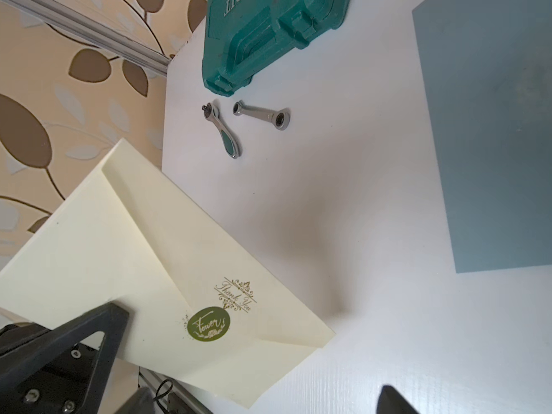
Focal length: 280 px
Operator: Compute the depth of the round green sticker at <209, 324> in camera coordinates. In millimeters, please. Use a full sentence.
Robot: Relative to the camera, the round green sticker at <209, 324> sits at a depth of 205 mm.
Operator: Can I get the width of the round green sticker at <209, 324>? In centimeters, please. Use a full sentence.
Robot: To fit around the round green sticker at <209, 324>, the fingers should spread 3.1 cm.
